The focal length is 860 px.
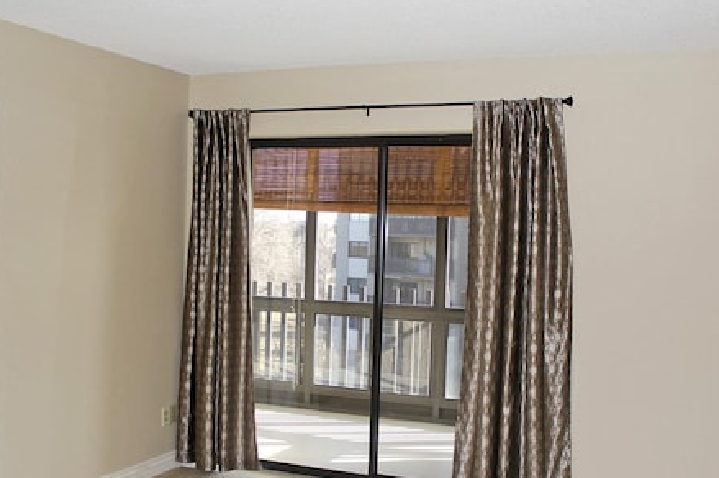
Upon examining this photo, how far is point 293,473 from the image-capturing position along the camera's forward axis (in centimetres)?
508

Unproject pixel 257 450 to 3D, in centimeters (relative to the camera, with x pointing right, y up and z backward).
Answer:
(-60, -126, -505)

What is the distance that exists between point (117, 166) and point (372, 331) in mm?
1694

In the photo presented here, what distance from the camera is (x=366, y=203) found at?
4.97 metres

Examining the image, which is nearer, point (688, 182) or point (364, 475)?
point (688, 182)

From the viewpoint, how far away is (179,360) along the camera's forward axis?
523 cm

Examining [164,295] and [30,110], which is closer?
[30,110]

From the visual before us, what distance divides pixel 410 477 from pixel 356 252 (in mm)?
1321

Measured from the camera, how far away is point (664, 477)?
4.22m

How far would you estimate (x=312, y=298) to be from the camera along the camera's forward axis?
5.11 metres

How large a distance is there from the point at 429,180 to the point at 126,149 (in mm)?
1684

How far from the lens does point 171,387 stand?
5.16 meters

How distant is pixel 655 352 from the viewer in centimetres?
423

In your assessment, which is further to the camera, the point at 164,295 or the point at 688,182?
the point at 164,295

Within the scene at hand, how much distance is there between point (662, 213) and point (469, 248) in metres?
0.96

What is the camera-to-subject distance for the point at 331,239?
5.06m

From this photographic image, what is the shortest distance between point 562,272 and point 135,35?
239cm

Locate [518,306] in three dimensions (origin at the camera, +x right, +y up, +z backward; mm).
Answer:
(804, -345, -4358)

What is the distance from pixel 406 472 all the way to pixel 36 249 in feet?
7.72

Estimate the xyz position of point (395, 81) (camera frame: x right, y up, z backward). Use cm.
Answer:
(20, 87, -478)

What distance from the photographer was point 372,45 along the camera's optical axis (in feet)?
14.1
